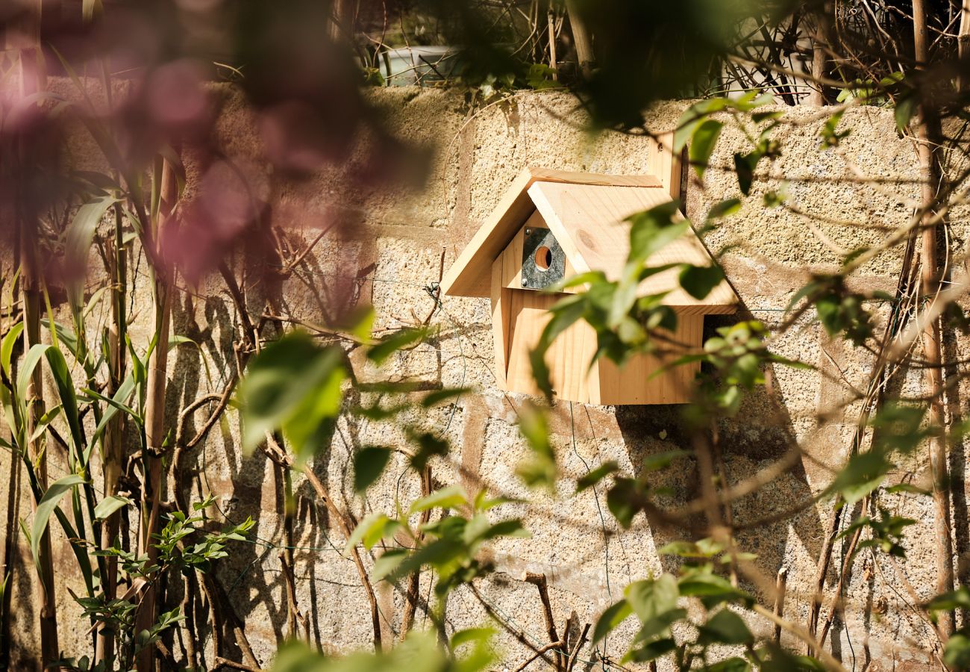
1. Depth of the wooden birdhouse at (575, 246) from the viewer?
Roughly 4.1 feet
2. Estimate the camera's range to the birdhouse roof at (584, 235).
Roughly 4.2 feet
